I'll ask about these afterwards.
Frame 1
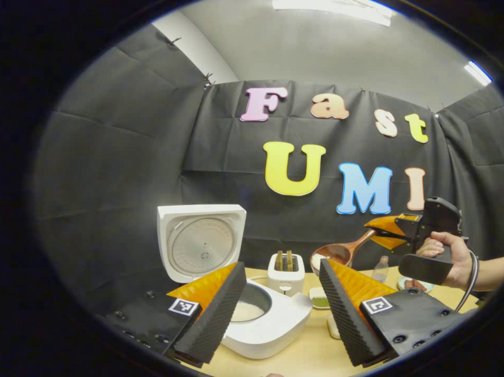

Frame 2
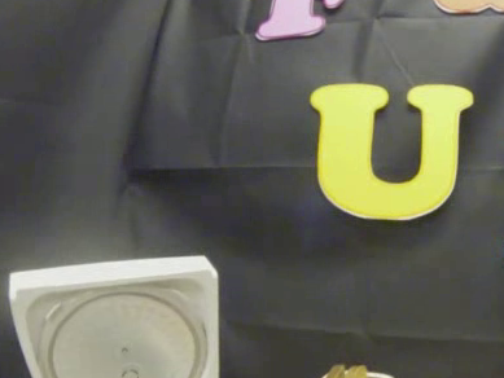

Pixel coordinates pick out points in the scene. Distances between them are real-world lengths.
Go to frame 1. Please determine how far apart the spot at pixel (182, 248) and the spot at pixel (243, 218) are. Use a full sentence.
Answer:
The Euclidean distance from the spot at pixel (182, 248) to the spot at pixel (243, 218) measures 21.2 cm.
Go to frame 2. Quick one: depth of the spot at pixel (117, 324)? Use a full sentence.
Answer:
From where the picture was taken, the spot at pixel (117, 324) is about 46.0 cm away.
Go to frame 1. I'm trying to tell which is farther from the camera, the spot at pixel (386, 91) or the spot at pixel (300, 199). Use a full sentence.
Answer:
Of the spot at pixel (386, 91) and the spot at pixel (300, 199), the more remote from the camera is the spot at pixel (386, 91).
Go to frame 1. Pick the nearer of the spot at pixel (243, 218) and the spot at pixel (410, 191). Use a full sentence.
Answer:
Weighing the spot at pixel (243, 218) against the spot at pixel (410, 191) for camera distance, the nearer is the spot at pixel (243, 218).
